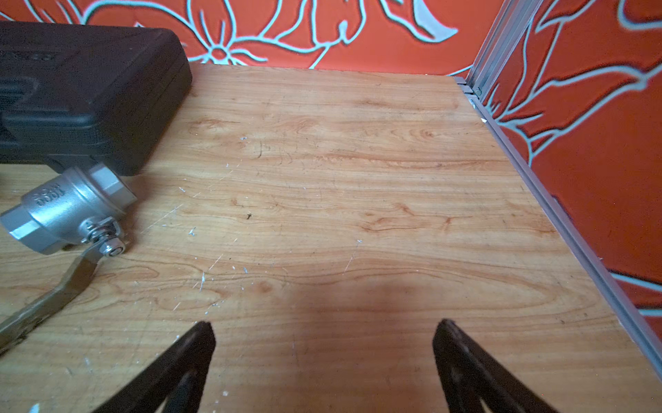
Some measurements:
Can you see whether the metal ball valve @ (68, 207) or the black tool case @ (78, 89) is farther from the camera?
The black tool case.
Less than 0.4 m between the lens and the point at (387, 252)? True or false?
True.
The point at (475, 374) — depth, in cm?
7.3 cm.
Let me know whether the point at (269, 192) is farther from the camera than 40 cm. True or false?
False.
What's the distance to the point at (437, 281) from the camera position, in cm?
18.2 cm.
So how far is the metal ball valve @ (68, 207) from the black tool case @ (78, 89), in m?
0.102 m.
